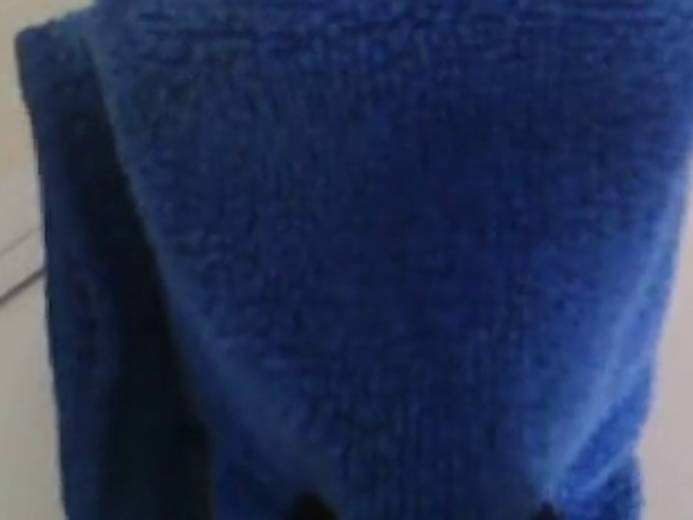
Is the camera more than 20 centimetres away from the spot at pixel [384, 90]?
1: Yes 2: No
2
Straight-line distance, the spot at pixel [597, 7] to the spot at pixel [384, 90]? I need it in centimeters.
2.0 centimetres.
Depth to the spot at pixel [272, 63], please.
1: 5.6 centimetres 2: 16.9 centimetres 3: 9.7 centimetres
3
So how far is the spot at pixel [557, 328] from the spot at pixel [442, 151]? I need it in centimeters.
1.9 centimetres.
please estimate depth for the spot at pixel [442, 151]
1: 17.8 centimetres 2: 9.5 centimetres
2
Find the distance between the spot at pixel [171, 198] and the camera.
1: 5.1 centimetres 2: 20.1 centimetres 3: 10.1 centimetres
3
